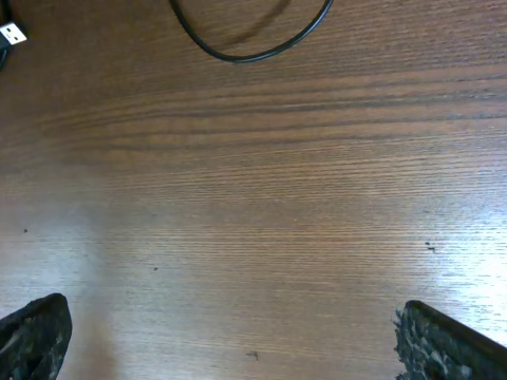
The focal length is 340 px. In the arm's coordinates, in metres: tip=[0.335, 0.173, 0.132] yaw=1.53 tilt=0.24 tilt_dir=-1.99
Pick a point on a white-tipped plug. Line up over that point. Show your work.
White-tipped plug: at (10, 35)
Going straight down, the gripper lands at: (287, 173)
Gap right in the picture: about -0.186 m
Gap up in the picture: about 0.085 m
Picture right, in the arm's axes = (cos(yaw), sin(yaw)) = (cos(1.53), sin(1.53)) = (0.041, 0.999)
Picture up, in the arm's axes = (-sin(yaw), cos(yaw)) = (-0.999, 0.041)
Move = gap right * picture right + gap up * picture up = -0.186 * (0.041, 0.999) + 0.085 * (-0.999, 0.041) = (-0.093, -0.182) m
Goal = tip + move = (0.335, 0.173) + (-0.093, -0.182) = (0.242, -0.009) m
Length of the move = sqrt((-0.093)^2 + (-0.182)^2) = 0.204 m
Lined up already (within 0.02 m)? 0.204 >= 0.02, so no
